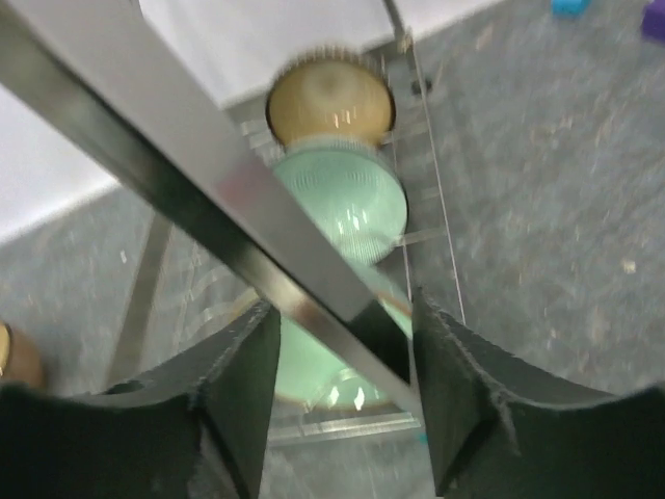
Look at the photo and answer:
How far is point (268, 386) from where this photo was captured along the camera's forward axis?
0.123m

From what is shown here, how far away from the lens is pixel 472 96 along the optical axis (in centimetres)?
45.6

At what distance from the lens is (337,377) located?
294mm

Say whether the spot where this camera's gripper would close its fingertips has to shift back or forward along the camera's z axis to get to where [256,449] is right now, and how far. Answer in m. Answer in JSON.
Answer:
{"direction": "back", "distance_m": 0.041}

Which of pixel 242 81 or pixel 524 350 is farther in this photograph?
pixel 242 81

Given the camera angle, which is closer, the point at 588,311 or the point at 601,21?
the point at 588,311

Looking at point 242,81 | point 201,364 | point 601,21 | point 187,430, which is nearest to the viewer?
point 187,430

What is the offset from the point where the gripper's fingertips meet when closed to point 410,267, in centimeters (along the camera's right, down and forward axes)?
(6.2, -0.2, 23.0)

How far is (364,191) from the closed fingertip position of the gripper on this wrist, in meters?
0.212

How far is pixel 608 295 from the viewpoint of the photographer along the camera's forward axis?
29.8 cm

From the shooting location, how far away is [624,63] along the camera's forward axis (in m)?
0.395

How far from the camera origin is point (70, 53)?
2.72 inches

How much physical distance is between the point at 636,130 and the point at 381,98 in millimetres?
225

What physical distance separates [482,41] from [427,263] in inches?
11.30

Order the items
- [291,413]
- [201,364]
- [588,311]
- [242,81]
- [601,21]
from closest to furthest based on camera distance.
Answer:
[201,364] < [588,311] < [291,413] < [601,21] < [242,81]

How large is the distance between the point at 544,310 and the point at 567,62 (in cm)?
26.3

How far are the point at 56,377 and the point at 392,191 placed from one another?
1.396 ft

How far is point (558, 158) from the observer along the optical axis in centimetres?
37.3

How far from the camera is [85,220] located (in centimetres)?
66.1

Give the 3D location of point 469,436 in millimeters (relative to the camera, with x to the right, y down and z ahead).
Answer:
(23, 32, 76)

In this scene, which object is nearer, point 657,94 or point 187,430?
point 187,430

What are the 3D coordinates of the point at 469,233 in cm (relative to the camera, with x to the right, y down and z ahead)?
(11.5, -1.4, 37.2)

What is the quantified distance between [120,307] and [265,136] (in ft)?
0.872

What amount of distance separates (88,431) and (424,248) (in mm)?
354

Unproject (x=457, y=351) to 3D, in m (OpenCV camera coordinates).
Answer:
(0.026, 0.021, 0.091)

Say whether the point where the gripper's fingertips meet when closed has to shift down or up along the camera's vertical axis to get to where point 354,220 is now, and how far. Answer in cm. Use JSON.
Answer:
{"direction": "up", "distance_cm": 4.0}

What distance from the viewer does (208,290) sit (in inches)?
18.60
